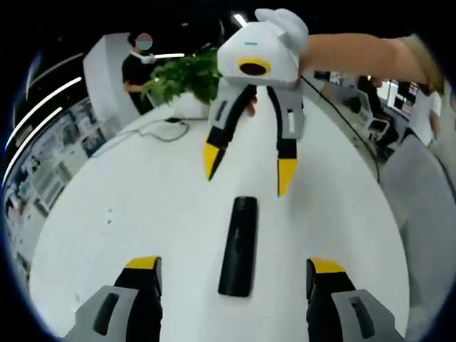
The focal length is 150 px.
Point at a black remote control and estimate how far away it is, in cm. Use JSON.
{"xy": [239, 246], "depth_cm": 18.6}
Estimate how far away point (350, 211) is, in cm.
21.2
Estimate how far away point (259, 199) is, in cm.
25.7
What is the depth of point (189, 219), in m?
0.240
